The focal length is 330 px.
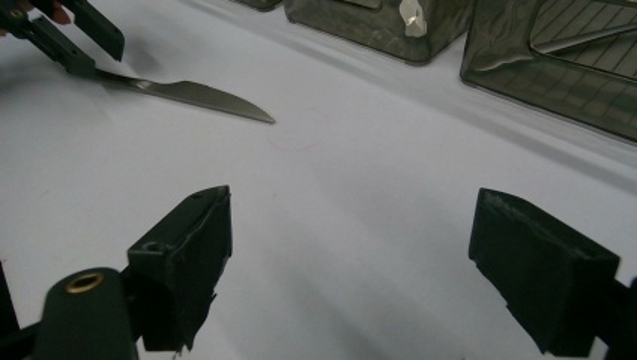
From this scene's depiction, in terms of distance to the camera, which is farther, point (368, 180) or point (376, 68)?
point (376, 68)

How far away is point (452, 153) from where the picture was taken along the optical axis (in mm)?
174

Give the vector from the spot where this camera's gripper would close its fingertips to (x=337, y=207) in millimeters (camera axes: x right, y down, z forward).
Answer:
(1, 7, 51)

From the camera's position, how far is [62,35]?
0.225 meters

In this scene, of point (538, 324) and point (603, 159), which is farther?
point (603, 159)

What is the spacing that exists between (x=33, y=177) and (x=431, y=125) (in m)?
0.258

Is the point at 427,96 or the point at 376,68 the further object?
the point at 376,68

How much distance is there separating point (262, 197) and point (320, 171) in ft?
0.114

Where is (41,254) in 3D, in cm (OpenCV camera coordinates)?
(-14.9, 4.0, 17.4)

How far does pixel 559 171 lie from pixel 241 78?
0.214 meters

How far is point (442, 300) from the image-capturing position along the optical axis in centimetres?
12.8

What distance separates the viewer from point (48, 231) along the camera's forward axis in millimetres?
183

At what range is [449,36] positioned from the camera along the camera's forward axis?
22.9cm

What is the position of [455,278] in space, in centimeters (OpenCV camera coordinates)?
(5.6, 4.0, 13.3)

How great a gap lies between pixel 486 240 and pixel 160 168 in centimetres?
18.4

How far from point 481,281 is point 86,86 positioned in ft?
1.088

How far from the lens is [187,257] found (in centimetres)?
6.7

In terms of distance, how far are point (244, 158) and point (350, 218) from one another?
78 mm

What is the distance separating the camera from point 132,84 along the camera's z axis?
0.267 metres

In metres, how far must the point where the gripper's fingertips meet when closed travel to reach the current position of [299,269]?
0.050

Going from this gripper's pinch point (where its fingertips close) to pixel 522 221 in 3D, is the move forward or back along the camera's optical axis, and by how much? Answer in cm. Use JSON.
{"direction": "back", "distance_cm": 3.7}

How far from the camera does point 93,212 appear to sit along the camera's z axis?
18.7 cm

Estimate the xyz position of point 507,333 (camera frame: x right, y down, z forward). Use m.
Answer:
(0.069, 0.056, 0.118)

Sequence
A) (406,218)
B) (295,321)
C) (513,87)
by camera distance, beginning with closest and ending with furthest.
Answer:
(295,321)
(406,218)
(513,87)

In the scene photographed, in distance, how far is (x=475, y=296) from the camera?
0.127 metres

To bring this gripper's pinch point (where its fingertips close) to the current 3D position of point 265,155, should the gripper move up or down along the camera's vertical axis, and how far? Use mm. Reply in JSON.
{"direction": "up", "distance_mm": 21}

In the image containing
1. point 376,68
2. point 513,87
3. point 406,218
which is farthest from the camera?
point 376,68
